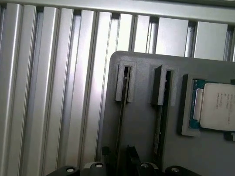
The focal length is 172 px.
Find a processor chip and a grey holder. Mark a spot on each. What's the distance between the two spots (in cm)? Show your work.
Processor chip: pixel (222, 105), depth ≈ 15.3 cm
Grey holder: pixel (138, 125), depth ≈ 16.9 cm
Offset in the image plane ≈ 7.5 cm
Depth offset = 16.9 − 15.3 = 1.6 cm
Distance = √(offset in the image plane² + depth offset²) = √(7.5² + 1.6²) = 7.7 cm
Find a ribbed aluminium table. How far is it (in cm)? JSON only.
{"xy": [30, 104], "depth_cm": 18.4}
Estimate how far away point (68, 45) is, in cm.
18.1
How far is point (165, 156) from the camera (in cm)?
16.9
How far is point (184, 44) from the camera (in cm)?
17.5
